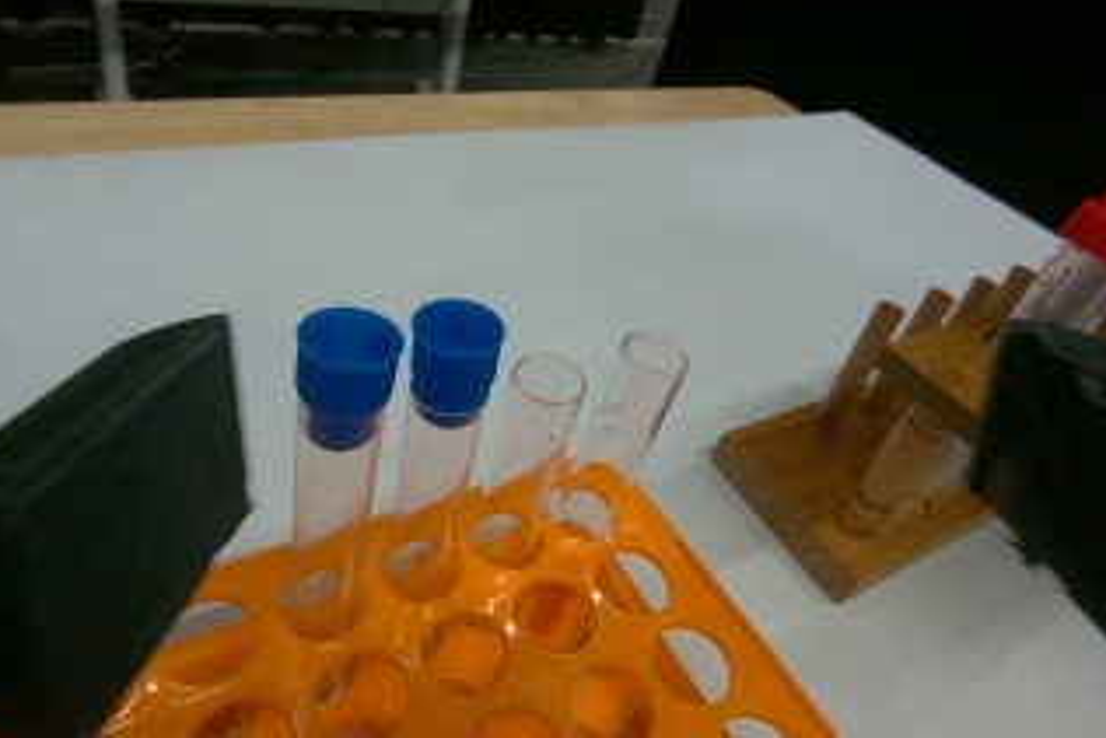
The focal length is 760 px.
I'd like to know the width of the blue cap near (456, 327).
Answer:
0.5 inches.
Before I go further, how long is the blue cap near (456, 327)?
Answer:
0.9 inches.
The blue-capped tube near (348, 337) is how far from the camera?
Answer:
4.7 inches.
